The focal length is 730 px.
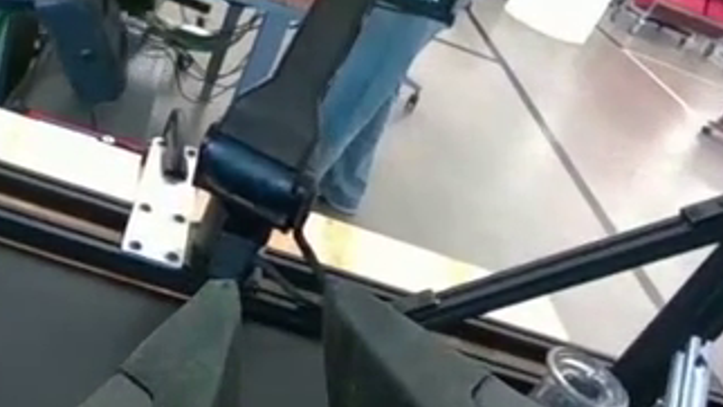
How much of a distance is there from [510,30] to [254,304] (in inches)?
204.86

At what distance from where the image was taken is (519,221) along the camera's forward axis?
302.7cm

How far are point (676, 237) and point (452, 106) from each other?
3.237 metres

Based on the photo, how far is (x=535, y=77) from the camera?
4.735 m

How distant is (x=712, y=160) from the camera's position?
4.701 m

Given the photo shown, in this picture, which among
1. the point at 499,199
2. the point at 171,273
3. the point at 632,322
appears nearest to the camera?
the point at 171,273

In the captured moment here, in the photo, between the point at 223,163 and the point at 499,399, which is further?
the point at 223,163

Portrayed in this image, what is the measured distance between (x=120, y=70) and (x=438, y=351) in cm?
22.2

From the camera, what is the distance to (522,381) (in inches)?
24.86

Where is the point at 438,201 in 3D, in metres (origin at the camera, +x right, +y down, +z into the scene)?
(0.277, -0.010, 2.868)

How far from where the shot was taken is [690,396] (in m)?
0.611

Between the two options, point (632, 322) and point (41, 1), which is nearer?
point (41, 1)

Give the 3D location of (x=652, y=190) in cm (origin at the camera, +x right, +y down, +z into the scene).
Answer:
(139.1, -6.9, 388.4)

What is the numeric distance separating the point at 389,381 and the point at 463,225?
2.745 meters

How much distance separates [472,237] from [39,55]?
162.8 cm

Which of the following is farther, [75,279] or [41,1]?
[75,279]

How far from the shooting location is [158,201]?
60.5 cm

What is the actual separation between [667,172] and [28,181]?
13.455ft

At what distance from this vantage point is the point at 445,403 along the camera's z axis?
71mm

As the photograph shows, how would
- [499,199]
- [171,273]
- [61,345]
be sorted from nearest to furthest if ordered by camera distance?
1. [61,345]
2. [171,273]
3. [499,199]

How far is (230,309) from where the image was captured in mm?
91

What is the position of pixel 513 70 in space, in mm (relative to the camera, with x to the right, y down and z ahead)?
(889, -809, 4657)

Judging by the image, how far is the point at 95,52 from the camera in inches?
10.12
